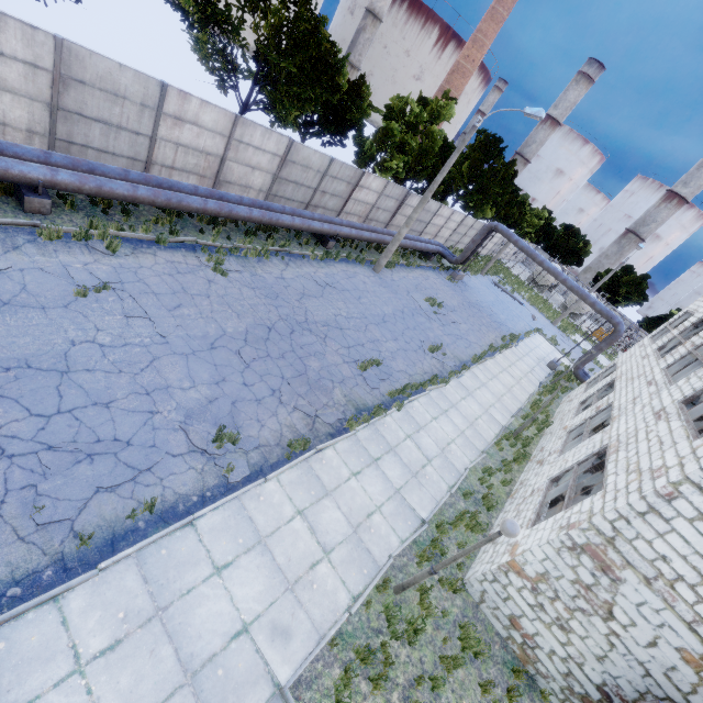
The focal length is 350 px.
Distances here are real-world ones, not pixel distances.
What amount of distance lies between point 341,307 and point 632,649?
42.9 ft

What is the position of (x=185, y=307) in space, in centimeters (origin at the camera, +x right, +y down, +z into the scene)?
(-493, -132, 1041)

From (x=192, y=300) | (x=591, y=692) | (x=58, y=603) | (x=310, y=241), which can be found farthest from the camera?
(x=310, y=241)

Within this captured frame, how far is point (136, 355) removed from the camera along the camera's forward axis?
27.6 feet

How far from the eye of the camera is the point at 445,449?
40.3 ft

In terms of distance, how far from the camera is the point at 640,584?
6.46 meters

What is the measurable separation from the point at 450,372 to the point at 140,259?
42.6 feet

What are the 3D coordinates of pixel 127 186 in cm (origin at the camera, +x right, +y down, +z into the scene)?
(-696, -515, 1095)

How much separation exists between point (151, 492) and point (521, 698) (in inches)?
348

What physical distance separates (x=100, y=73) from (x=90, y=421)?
1101 centimetres

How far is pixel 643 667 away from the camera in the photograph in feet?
21.8

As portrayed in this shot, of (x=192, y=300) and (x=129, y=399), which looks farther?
(x=192, y=300)

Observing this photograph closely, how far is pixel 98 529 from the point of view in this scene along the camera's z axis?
575cm

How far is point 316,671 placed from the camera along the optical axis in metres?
5.96

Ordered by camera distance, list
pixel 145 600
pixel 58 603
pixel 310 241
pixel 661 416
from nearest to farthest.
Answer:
pixel 58 603 → pixel 145 600 → pixel 661 416 → pixel 310 241

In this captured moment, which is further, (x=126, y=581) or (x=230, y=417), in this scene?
(x=230, y=417)

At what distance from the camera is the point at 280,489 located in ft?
26.1

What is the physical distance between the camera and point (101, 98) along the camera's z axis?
11266mm

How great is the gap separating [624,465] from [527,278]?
49.7 m

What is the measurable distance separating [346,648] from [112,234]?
41.0 ft

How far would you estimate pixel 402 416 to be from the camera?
40.3 feet

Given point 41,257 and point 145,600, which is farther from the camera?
point 41,257

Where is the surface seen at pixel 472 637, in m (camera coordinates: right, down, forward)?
(2.61, 6.16, 7.56)
